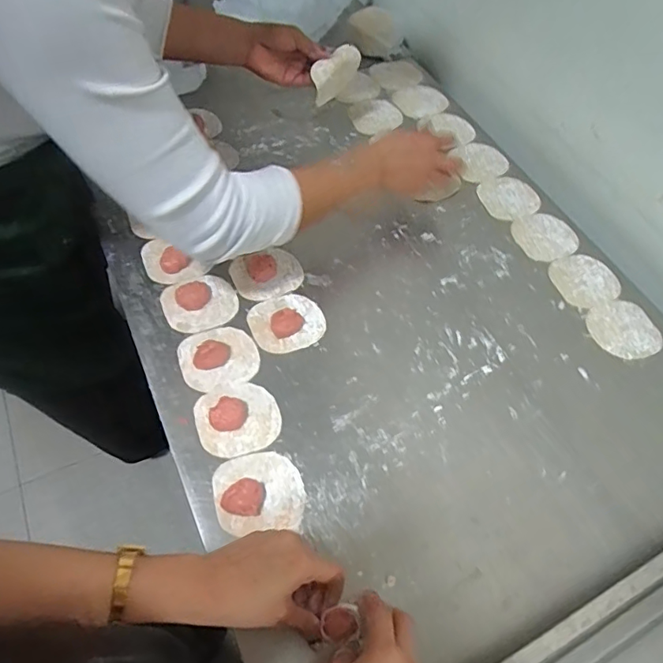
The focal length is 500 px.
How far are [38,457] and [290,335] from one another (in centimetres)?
102.8

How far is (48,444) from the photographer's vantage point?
1279mm

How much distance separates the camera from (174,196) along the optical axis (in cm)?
44.3

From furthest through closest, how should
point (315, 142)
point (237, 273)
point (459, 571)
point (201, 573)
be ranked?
point (315, 142)
point (237, 273)
point (459, 571)
point (201, 573)

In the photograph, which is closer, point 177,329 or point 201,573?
point 201,573

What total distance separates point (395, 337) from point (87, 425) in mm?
741

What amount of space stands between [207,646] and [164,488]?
387mm

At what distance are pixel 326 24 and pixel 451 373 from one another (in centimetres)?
72.3

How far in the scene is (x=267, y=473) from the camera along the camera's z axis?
0.509 metres

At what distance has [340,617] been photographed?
0.417 m

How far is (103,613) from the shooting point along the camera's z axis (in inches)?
13.58

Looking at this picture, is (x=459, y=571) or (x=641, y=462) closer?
(x=459, y=571)

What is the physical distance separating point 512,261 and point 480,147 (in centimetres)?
22.8

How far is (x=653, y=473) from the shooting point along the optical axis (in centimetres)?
52.9

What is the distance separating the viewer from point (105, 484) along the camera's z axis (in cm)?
129.6

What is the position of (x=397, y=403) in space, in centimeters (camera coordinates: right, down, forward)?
(7.3, 8.0, 55.8)

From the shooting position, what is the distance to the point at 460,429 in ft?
1.791

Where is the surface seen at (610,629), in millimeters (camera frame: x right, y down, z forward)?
(251, 268, 452)

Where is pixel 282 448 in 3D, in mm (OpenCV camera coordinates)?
(-51, 123, 526)

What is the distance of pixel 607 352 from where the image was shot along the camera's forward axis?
604 mm

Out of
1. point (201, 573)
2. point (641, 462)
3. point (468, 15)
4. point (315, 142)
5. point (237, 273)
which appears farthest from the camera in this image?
point (468, 15)

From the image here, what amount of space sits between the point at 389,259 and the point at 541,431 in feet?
0.931

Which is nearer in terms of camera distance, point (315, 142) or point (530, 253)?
point (530, 253)
